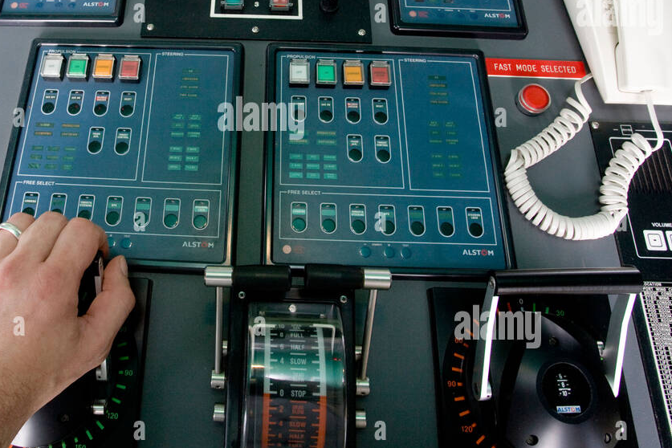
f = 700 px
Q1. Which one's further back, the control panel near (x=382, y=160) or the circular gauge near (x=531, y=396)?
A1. The control panel, I'd say.

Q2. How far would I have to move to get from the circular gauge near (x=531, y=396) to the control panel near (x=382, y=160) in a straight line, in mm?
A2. The distance is about 194 mm.

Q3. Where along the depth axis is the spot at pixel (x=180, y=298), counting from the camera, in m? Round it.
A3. 0.50 m, roughly.

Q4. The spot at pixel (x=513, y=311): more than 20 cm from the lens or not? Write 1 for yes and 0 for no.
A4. 1

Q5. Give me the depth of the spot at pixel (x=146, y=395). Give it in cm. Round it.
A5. The depth is 47 cm.

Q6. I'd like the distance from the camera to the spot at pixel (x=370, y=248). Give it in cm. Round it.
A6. 51 cm, roughly.

